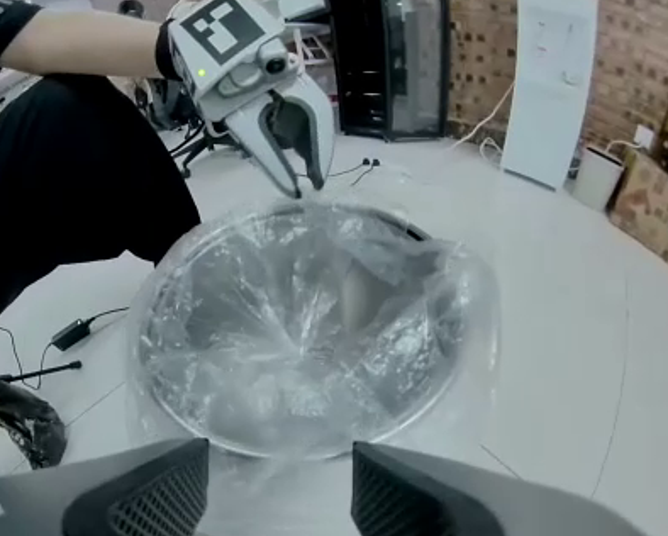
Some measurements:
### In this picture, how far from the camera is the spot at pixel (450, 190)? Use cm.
That's 99.5 centimeters.

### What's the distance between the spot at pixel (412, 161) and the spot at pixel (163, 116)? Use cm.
My estimate is 137.8 centimeters.

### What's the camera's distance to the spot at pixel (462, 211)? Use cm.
I'd estimate 87.1 centimeters.

